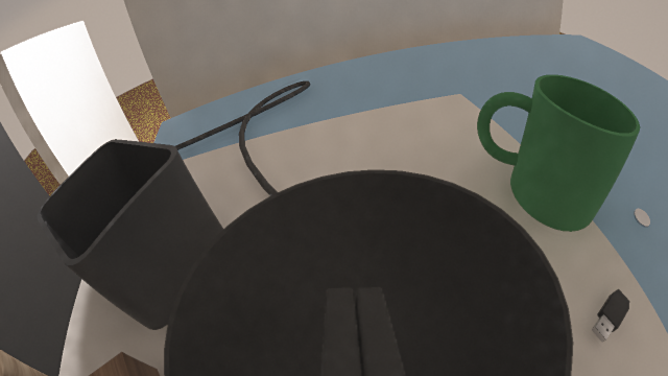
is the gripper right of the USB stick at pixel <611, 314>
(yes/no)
no

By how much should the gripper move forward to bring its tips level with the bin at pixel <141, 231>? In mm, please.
around 25 mm

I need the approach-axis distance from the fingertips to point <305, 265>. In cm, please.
around 4.9 cm

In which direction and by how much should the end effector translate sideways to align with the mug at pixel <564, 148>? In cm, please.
12.6 cm to the right

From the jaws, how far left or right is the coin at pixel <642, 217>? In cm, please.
25.5 cm to the right

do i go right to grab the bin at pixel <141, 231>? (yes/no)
no

